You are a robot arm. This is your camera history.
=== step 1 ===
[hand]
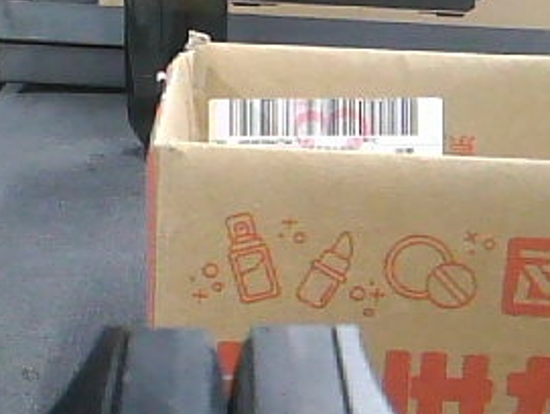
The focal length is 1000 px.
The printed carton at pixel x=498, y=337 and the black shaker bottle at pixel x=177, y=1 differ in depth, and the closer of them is the printed carton.
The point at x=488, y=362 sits 10.9 inches from the camera.
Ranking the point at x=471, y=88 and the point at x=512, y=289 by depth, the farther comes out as the point at x=471, y=88.
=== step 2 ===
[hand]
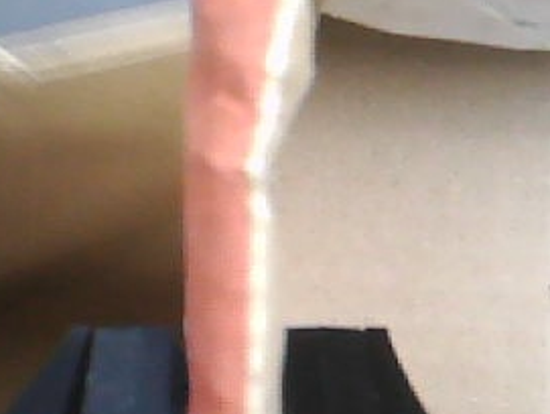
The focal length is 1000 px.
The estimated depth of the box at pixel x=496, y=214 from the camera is 8.1 inches.
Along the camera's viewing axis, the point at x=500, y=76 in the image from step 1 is 16.0 inches out.
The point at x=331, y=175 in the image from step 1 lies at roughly 10.3 inches from the camera.
